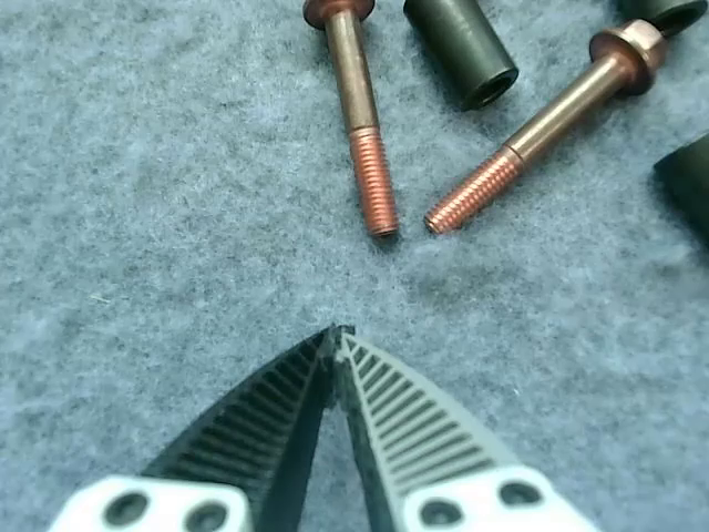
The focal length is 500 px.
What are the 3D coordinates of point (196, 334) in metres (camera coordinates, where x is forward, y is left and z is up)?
(0.145, 0.046, -0.020)

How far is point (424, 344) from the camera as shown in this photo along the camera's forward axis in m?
0.138

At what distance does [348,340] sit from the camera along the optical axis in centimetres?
12.6

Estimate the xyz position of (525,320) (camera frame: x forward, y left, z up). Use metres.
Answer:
(0.136, -0.046, -0.015)

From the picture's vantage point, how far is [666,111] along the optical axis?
138 millimetres

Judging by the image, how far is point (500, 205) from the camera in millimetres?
140

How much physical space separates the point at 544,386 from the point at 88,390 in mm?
129

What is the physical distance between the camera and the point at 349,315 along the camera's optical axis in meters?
0.141

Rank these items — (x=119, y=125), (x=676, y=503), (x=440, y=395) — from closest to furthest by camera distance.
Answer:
(x=440, y=395) → (x=676, y=503) → (x=119, y=125)

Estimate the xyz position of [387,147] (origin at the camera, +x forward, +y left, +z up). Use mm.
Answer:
(146, -9, 34)

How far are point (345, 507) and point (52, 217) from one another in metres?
0.121

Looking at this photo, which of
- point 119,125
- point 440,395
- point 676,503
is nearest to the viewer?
point 440,395

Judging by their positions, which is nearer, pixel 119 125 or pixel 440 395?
pixel 440 395

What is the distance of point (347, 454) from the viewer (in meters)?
0.136

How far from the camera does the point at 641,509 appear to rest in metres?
0.128

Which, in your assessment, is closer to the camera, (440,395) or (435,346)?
(440,395)

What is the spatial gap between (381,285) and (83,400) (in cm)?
9.3

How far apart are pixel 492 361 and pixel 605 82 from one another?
0.079 m

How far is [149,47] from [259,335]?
9.7cm

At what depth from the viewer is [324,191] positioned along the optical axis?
0.479ft

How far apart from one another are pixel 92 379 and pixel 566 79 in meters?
0.161

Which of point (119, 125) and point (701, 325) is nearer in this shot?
point (701, 325)

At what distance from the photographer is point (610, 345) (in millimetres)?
133
